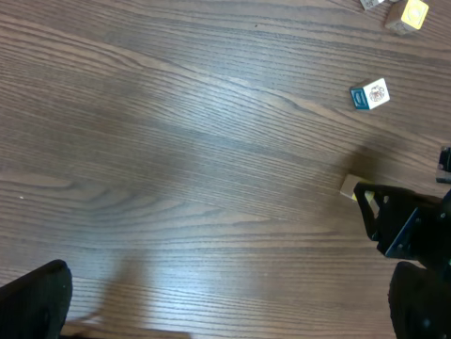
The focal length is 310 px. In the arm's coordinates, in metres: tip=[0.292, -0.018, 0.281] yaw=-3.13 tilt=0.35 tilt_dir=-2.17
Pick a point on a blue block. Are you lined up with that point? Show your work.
Blue block: pixel (357, 92)
Going straight down, the gripper lands at: (177, 157)
Error right in the image ≈ 0.225 m
Error up in the image ≈ 0.082 m
Image right, in the arm's axes = (cos(yaw), sin(yaw)) = (cos(-3.13), sin(-3.13)) = (-1.000, -0.012)
Image up, in the arm's axes = (-sin(yaw), cos(yaw)) = (0.012, -1.000)
Move = error right × image right + error up × image up = 0.225 × (-1.000, -0.012) + 0.082 × (0.012, -1.000) = (-0.224, -0.085) m
New position = tip + move = (0.292, -0.018) + (-0.224, -0.085) = (0.068, -0.103) m
Length of the move = √((-0.224)² + (-0.085)²) = 0.240 m
Lined up (within 0.02 m)? 0.240 ≥ 0.02, so no
